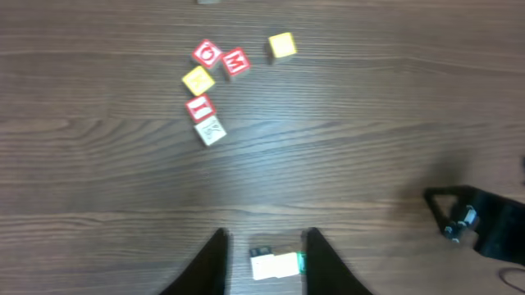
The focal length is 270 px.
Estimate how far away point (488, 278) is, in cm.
43.7
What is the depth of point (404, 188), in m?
0.416
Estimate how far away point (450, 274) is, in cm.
42.7
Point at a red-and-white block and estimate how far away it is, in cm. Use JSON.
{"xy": [199, 106], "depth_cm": 34.1}
